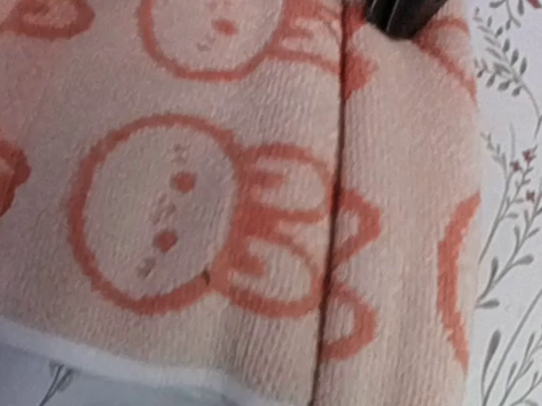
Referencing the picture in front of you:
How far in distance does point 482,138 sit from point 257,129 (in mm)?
70

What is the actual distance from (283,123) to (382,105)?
25 millimetres

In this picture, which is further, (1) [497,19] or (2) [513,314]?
(1) [497,19]

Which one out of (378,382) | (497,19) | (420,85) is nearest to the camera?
(378,382)

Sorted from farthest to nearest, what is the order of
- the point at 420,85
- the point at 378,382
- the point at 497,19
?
1. the point at 497,19
2. the point at 420,85
3. the point at 378,382

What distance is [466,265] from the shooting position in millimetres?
97

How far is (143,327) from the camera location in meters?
0.094

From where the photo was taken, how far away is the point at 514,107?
131mm

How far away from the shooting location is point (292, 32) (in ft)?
0.360

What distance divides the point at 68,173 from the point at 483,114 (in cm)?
11.9

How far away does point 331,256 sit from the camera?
9.8cm

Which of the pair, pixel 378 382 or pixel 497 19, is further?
pixel 497 19

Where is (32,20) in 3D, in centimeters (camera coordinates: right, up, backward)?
(-6.7, 5.3, -11.2)

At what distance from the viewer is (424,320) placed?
0.093 m

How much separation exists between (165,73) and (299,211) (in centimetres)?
5.0

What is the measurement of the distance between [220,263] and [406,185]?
1.78 inches

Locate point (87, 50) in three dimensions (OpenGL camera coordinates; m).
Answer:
(-0.049, 0.042, -0.112)

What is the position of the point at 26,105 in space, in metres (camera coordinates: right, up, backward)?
(-0.065, 0.027, -0.108)

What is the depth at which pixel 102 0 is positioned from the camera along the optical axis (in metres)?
0.114

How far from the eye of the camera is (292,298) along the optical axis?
0.093 metres

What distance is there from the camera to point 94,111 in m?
0.108

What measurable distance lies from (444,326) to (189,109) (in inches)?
3.06

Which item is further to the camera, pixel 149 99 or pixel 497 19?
pixel 497 19
